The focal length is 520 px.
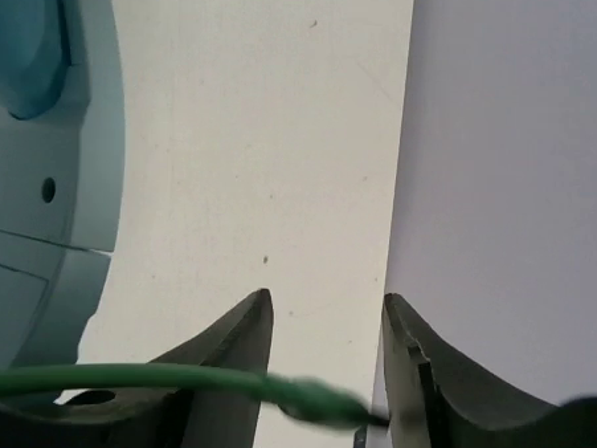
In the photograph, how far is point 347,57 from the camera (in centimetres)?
49.2

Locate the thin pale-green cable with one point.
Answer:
[122,378]

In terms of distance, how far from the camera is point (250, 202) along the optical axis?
431 mm

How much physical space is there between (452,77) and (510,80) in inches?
2.54

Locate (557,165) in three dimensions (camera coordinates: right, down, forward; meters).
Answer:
(0.262, -0.060, 0.503)

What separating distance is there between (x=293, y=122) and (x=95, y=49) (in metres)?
0.372

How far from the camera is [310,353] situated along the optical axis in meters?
0.541

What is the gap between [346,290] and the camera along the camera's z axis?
0.573 meters

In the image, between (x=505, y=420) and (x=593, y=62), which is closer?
(x=505, y=420)

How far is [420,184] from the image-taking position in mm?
602

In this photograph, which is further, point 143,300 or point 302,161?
point 302,161

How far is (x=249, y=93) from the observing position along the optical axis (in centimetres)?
40.7

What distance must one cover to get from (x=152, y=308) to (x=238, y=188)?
11.2cm

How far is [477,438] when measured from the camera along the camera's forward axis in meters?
0.042

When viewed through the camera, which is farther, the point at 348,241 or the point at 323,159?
the point at 348,241

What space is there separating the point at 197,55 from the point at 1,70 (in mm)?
295

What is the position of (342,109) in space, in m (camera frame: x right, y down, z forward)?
(0.043, -0.110, 0.500)

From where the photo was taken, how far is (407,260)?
62.8 cm
